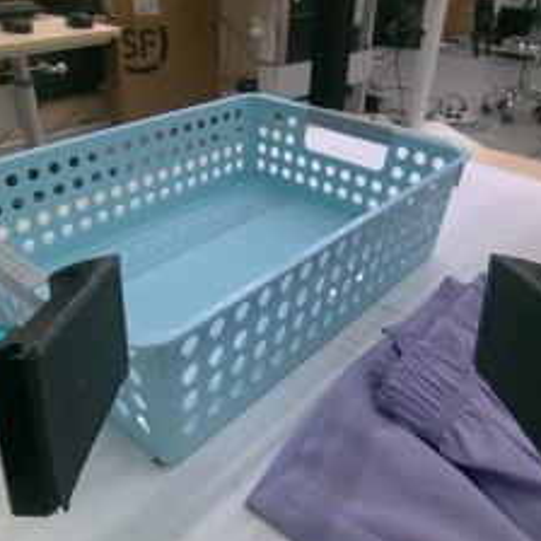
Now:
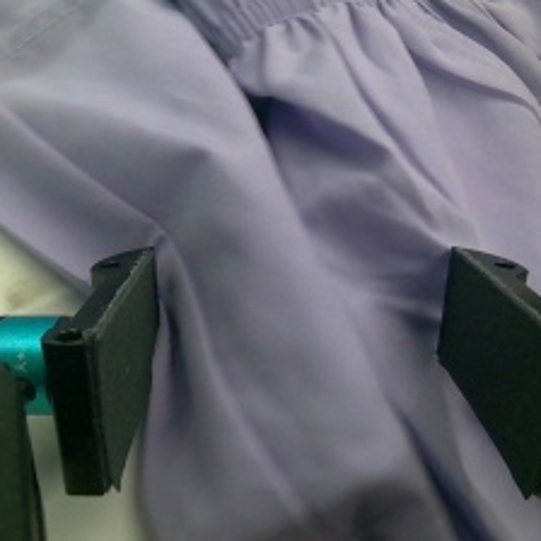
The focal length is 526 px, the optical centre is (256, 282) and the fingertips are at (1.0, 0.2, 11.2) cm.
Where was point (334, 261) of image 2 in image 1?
out of view
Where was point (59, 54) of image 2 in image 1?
[358, 479]
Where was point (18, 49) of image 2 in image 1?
[332, 479]
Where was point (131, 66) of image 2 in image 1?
[401, 480]
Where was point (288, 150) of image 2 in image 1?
[503, 497]
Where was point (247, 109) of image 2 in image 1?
[468, 480]
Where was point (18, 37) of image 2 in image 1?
[329, 472]
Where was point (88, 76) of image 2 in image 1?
[382, 492]
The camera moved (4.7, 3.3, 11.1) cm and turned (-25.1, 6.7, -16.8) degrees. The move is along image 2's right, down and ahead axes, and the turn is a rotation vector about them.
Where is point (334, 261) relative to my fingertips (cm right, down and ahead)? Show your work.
In image 1: out of view, so can't triangulate
Depth by eye ≈ 10.1 cm
Right of the camera = (x - centre x) × depth / focal length = (334 - 256) × 10.1 / 526 = 1.5 cm
Down from the camera = (y - centre y) × depth / focal length = (261 - 282) × 10.1 / 526 = -0.4 cm
Offset = (right, down, depth) - fingertips = (1.5, -0.4, 10.1) - (1.0, 0.2, 11.2) = (0.5, -0.6, -1.1) cm
Is that point where the fingertips would close? yes
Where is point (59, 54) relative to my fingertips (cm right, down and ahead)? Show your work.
In image 1: (358, 479)
Lens distortion: small
Corrected for the turn = (358, 479) rotated by (25.1, -6.7, 16.8) degrees = (267, 252)
Shift in x = 267 - 59 = 208 px
Pixels from centre = 267 - 256 = 11 px
Depth = (focal length × move right - pixels from centre × move ahead) / shift = (526 × 4.7 - 11 × 11.1) / 208 = (2472.2 - 122.1) / 208 = 2350.1 / 208 = 11.3 cm
Right of the camera = (x - centre x) × depth / focal length = (59 - 256) × 11.3 / 526 = -4.2 cm
Down from the camera = (y - centre y) × depth / focal length = (54 - 282) × 11.3 / 526 = -4.9 cm
Offset = (right, down, depth) - fingertips = (-4.2, -4.9, 11.3) - (1.0, 0.2, 11.2) = (-5.2, -5.1, 0.1) cm
Is that point where the fingertips would close? no
